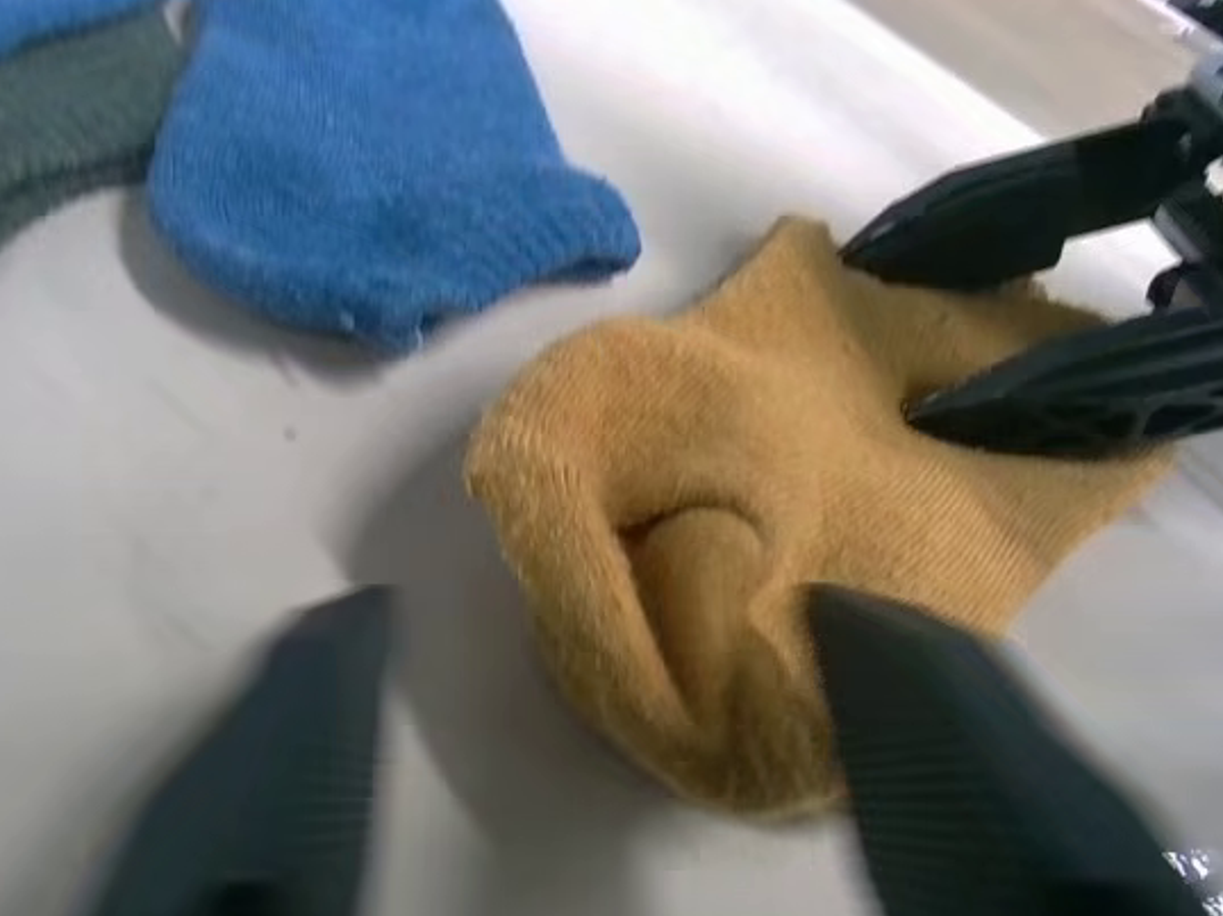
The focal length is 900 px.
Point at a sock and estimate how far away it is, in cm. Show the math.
Pixel: (364, 178)
Edge pixels: (151, 173), (585, 173)
Apparent size = 585 - 151 = 434 px
Physical size ≈ 8.6 cm
Depth = focal length · physical size / apparent size = 900 · 8.6 / 434 = 17.8 cm
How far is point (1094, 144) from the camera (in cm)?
19.0
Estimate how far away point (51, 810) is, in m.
0.099
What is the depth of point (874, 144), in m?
0.278
